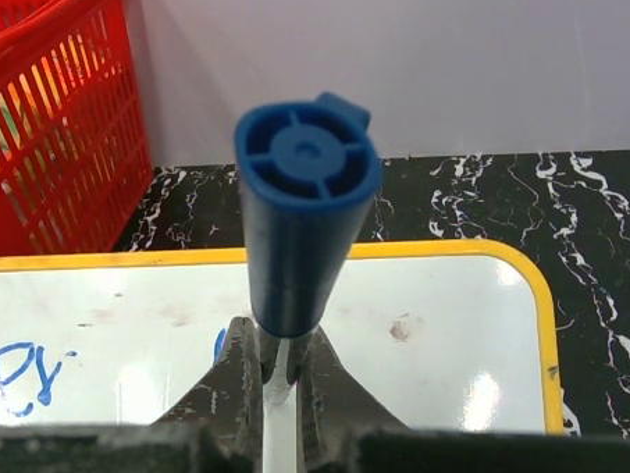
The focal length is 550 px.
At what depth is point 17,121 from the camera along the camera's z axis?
1.249 ft

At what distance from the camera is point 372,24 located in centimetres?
55.6

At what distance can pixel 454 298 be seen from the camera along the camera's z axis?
0.19m

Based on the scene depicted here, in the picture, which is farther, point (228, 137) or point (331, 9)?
point (228, 137)

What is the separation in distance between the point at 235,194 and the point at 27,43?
0.28m

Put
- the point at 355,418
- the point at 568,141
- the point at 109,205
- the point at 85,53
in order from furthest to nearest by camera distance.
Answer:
the point at 568,141 → the point at 109,205 → the point at 85,53 → the point at 355,418

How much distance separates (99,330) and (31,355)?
2.9 cm

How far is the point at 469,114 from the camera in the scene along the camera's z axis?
0.60 m

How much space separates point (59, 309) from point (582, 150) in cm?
58.3

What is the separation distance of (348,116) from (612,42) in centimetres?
59.5

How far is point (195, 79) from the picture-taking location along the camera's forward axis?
609 millimetres

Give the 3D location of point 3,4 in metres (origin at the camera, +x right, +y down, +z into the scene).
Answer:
(-0.319, -0.237, 0.553)

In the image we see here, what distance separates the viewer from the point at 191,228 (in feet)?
1.89

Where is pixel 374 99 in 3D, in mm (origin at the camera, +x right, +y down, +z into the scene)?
(64, -148, 604)

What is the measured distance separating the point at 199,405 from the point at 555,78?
0.58 metres

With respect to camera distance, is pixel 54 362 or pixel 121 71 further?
pixel 121 71

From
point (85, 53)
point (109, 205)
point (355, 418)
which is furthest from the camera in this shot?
point (109, 205)

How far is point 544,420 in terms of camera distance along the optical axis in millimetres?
181

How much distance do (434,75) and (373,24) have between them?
0.08 metres

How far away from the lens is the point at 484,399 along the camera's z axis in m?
0.18

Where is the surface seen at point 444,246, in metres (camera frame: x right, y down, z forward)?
(0.046, 0.004, 0.199)

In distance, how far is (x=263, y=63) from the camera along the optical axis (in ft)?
1.94

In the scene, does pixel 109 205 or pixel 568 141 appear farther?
pixel 568 141
